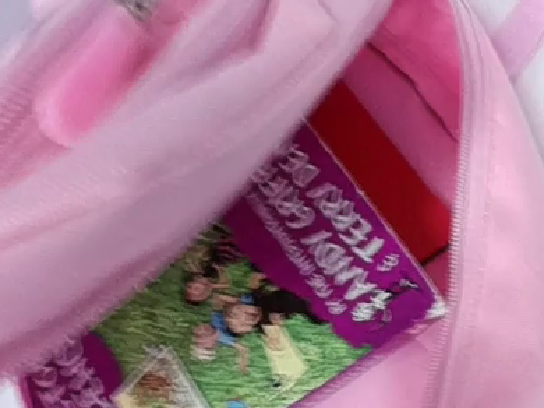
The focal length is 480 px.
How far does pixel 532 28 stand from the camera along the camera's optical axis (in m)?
0.210

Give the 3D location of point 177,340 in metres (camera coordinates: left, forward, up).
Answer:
(0.039, 0.189, -0.055)

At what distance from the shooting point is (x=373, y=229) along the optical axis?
0.173m

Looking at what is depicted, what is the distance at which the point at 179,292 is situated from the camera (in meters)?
0.195

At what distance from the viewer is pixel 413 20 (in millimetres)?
208

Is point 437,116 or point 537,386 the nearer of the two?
point 537,386

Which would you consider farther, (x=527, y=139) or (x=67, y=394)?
(x=67, y=394)

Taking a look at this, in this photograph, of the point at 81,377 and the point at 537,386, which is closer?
the point at 537,386

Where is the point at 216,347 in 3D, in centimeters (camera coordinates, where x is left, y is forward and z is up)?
(2.2, 18.1, -5.5)

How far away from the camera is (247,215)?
7.61 inches

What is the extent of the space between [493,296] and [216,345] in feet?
0.341

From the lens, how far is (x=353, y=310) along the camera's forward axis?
0.164m

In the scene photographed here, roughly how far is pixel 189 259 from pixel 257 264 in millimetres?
32

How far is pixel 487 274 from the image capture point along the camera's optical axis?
0.473 ft

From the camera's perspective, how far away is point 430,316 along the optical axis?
0.153 meters

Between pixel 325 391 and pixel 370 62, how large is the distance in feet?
0.511

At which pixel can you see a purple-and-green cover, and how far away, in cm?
(261, 330), 17.5 cm
